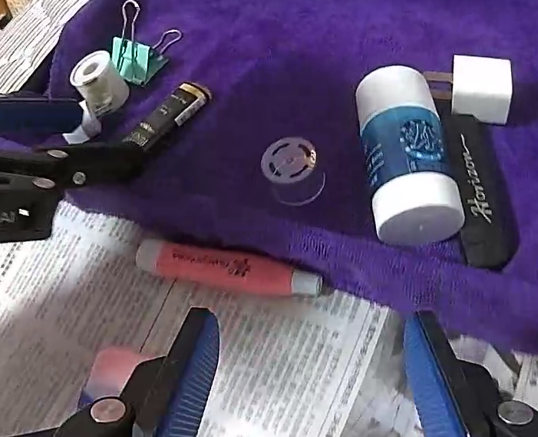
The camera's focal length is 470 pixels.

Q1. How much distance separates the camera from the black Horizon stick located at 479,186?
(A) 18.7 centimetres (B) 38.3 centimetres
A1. (A) 18.7 centimetres

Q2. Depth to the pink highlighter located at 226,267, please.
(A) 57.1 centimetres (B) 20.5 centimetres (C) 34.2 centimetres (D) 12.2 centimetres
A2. (B) 20.5 centimetres

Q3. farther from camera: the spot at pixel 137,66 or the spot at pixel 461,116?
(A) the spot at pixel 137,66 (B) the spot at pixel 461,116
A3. (A) the spot at pixel 137,66

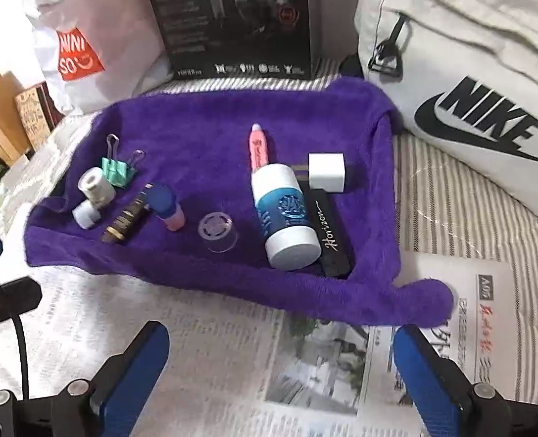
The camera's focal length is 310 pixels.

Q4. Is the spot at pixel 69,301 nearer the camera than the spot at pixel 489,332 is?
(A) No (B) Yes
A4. (A) No

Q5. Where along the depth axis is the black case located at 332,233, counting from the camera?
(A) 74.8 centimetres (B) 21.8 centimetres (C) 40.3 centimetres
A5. (B) 21.8 centimetres

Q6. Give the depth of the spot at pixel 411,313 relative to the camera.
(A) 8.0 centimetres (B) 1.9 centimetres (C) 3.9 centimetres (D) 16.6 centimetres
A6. (D) 16.6 centimetres

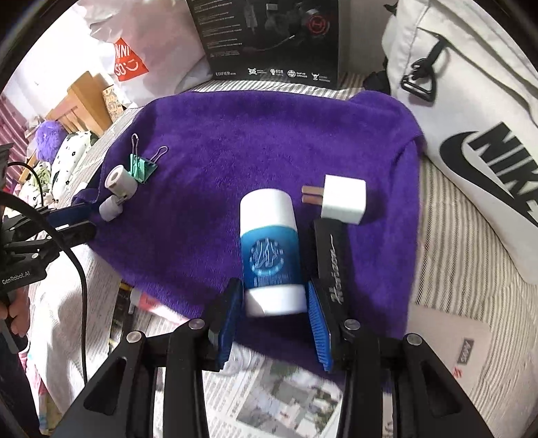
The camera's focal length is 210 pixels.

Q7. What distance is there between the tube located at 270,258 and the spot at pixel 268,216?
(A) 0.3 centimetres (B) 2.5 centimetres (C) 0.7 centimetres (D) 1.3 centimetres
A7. (B) 2.5 centimetres

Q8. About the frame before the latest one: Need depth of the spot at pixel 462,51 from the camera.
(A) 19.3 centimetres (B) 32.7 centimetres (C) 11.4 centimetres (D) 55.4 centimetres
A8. (A) 19.3 centimetres

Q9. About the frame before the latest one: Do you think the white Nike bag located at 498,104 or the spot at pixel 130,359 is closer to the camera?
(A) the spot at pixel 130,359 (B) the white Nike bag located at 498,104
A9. (A) the spot at pixel 130,359

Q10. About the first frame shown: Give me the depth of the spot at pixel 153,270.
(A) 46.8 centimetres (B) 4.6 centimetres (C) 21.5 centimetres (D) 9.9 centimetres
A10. (C) 21.5 centimetres

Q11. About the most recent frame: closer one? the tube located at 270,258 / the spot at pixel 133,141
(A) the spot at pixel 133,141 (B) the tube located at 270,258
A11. (B) the tube located at 270,258

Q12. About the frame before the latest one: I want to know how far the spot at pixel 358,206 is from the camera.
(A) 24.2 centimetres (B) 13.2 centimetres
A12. (A) 24.2 centimetres

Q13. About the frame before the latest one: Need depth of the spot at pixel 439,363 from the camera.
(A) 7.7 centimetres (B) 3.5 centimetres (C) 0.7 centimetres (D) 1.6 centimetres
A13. (A) 7.7 centimetres

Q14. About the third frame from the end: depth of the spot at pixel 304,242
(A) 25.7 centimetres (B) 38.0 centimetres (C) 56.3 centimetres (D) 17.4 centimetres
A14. (D) 17.4 centimetres

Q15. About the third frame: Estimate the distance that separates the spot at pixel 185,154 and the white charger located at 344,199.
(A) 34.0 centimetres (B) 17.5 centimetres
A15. (B) 17.5 centimetres

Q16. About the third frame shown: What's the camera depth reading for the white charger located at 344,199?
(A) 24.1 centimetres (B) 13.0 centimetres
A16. (B) 13.0 centimetres

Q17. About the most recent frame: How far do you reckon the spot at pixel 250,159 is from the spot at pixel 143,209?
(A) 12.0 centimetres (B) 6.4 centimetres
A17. (A) 12.0 centimetres

